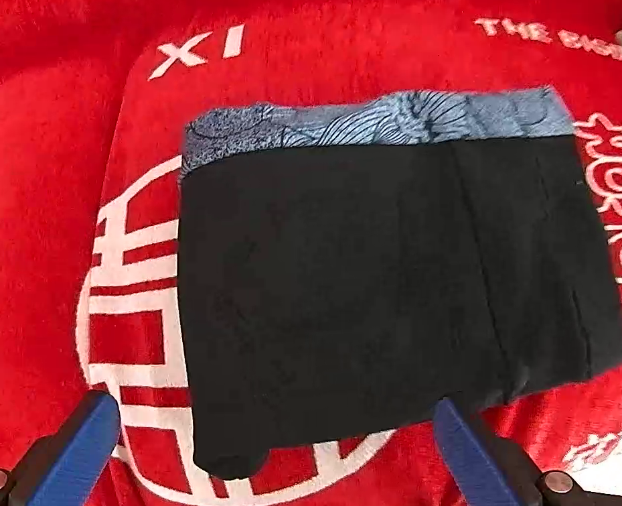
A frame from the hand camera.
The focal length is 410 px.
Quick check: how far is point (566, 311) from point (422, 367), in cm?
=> 9.8cm
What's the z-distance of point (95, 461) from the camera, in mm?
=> 89mm
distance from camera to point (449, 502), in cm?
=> 26.8cm
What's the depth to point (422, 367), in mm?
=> 210mm
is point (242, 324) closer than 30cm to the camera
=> yes
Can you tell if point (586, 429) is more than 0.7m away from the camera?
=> no
